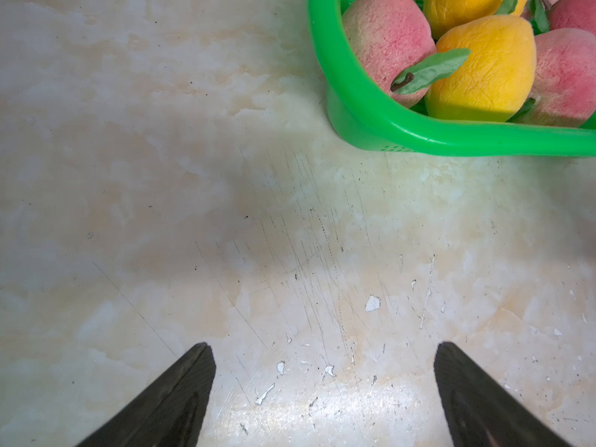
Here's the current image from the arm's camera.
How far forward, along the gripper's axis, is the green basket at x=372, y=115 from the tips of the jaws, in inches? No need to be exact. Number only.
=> 2
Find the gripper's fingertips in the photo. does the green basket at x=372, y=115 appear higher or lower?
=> higher
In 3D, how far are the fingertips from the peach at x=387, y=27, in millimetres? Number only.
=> 163
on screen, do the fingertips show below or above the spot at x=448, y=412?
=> above
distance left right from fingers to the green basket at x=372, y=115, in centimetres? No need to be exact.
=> right 2
